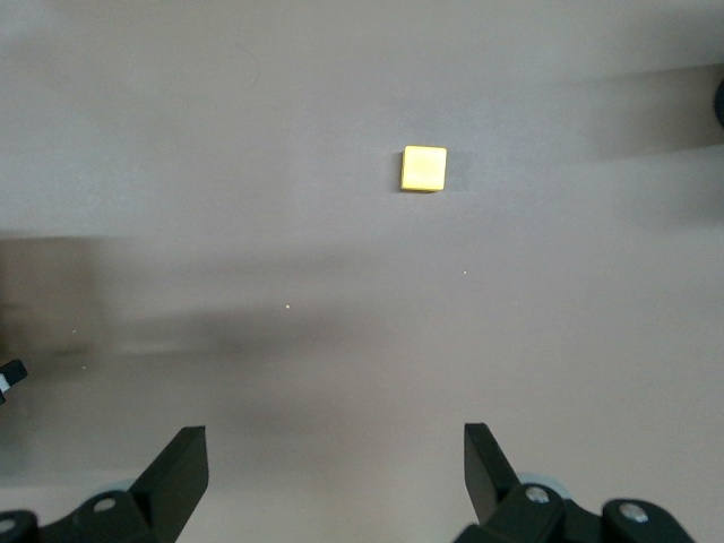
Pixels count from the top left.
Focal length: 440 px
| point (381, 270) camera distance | 59.5 cm |
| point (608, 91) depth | 54.7 cm |
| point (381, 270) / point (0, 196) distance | 53.3 cm |
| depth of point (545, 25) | 53.8 cm |
